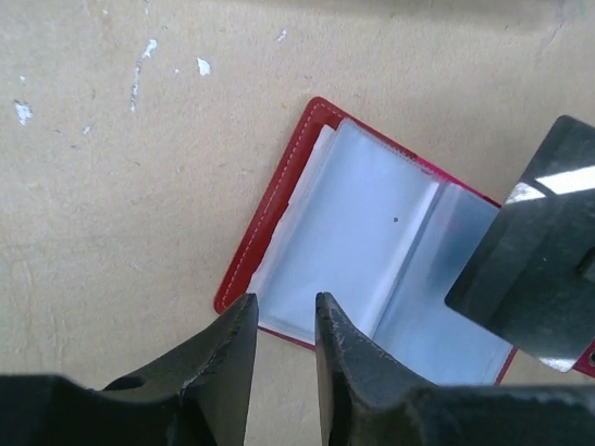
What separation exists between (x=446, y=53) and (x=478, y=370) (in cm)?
16.2

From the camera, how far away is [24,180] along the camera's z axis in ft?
0.544

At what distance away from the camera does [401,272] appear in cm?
20.0

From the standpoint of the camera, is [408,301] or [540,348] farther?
[408,301]

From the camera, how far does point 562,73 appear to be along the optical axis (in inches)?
8.70

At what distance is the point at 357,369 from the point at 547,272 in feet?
0.369

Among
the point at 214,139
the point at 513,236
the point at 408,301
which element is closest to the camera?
the point at 513,236

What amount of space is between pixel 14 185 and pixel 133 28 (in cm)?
7.7

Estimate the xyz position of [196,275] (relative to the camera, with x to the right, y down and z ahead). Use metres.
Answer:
(-0.044, 0.023, 0.184)

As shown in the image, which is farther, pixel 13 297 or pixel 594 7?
pixel 594 7

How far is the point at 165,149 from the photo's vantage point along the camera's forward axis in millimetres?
177

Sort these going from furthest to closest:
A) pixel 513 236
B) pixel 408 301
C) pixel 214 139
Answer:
pixel 408 301 → pixel 214 139 → pixel 513 236

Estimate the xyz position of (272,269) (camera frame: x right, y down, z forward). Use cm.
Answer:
(-1.1, 2.0, 18.6)

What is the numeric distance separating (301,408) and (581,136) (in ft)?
0.541

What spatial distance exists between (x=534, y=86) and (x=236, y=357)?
0.685 feet

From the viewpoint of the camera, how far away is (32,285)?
0.556 feet

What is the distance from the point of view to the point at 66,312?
0.569ft

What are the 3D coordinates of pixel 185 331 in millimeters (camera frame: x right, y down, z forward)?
(-49, 47, 185)

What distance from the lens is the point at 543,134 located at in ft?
0.725

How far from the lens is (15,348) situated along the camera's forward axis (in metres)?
0.170

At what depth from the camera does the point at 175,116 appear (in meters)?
0.177

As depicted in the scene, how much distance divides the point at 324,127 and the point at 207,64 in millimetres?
56

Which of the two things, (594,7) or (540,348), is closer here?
(540,348)
